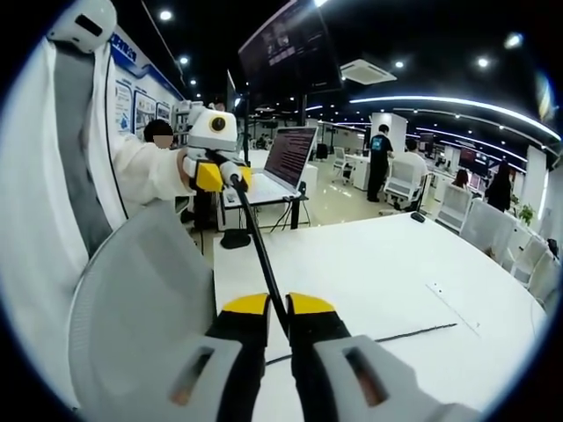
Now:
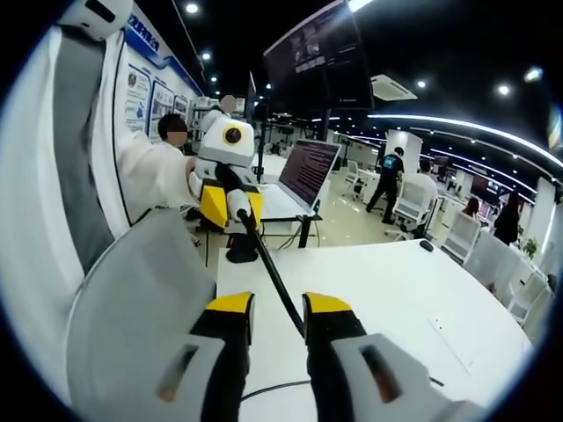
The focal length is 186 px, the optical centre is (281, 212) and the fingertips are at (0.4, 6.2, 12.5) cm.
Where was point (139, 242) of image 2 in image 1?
[137, 232]
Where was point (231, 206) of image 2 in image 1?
[225, 174]
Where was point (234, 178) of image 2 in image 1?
[223, 159]
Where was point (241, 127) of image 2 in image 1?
[225, 116]
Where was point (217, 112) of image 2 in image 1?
[201, 107]
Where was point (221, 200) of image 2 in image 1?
[215, 172]
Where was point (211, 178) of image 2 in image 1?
[203, 158]
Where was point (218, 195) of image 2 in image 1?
[212, 168]
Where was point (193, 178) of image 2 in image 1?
[186, 162]
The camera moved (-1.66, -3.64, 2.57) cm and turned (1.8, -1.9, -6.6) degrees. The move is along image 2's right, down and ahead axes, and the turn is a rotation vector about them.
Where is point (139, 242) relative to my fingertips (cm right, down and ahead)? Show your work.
Same point in image 1: (137, 232)
Lens distortion: too large to triangulate
Depth ~ 23.8 cm
Right of the camera ~ -23.4 cm
Down from the camera ~ 5.0 cm
Offset = (right, down, depth) - fingertips = (-23.4, 5.0, 23.8) - (0.4, 6.2, 12.5) = (-23.8, -1.2, 11.3) cm
If I closed now, would that point be between the fingertips? no
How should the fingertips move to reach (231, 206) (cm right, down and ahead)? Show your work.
Same point in image 1: (225, 174)
Lens distortion: too large to triangulate
Depth ~ 16.0 cm
Right of the camera = (x - centre x) * depth / focal length = (231 - 281) * 16.0 / 186 = -4.3 cm
Down from the camera = (y - centre y) * depth / focal length = (206 - 212) * 16.0 / 186 = -0.5 cm
Offset = (right, down, depth) - fingertips = (-4.3, -0.5, 16.0) - (0.4, 6.2, 12.5) = (-4.7, -6.7, 3.5) cm
If I closed now, would that point be between the fingertips? no
